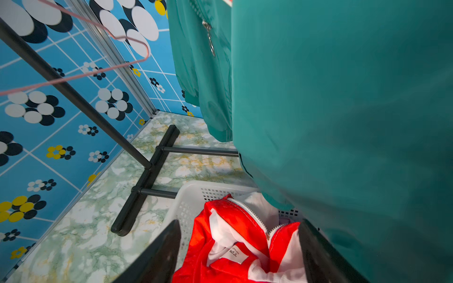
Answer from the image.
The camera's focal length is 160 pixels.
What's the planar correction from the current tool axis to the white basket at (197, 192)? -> Left: 0.106 m, down: 0.226 m
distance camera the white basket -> 0.430 m
